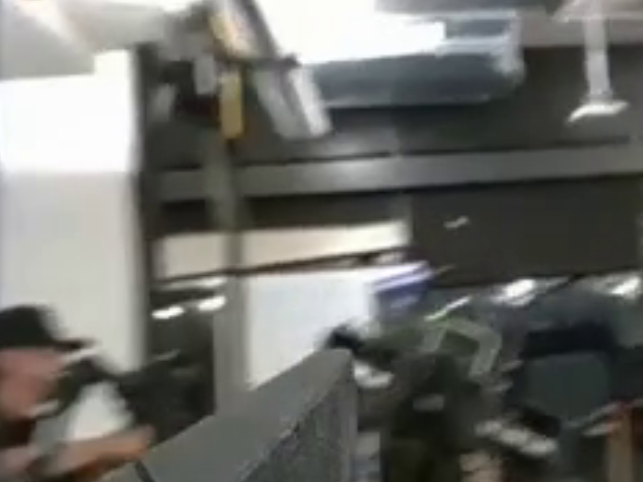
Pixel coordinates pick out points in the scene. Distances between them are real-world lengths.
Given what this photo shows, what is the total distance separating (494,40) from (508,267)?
112.0 cm

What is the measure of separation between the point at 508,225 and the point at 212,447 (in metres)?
4.57

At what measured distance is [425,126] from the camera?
4.68 metres

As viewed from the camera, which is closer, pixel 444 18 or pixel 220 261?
pixel 444 18

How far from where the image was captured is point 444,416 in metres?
0.59

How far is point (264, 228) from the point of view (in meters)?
4.57

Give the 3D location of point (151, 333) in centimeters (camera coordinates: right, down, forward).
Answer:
(-70.6, 40.1, 415.7)

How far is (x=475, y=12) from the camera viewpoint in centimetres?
402.0

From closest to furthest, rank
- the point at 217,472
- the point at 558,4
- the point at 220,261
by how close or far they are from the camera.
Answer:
the point at 217,472, the point at 558,4, the point at 220,261

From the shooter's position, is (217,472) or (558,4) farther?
(558,4)

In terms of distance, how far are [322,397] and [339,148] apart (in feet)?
15.09

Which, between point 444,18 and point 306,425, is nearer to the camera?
point 306,425

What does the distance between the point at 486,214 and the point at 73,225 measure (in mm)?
1910

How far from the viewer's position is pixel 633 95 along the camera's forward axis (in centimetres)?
464.8

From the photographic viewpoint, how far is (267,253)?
4543 millimetres

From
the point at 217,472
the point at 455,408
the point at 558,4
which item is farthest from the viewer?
the point at 558,4

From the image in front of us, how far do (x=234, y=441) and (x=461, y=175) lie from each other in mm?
4596

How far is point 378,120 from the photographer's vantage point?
15.396 feet

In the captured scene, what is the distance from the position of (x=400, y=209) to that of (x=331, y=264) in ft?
1.47

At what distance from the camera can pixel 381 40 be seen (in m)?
4.20

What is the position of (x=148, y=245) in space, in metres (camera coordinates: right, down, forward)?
(-0.761, 0.019, 4.423)

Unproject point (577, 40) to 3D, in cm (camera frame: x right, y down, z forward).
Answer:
(136.5, -108.1, 470.8)

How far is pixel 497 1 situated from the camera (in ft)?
12.83
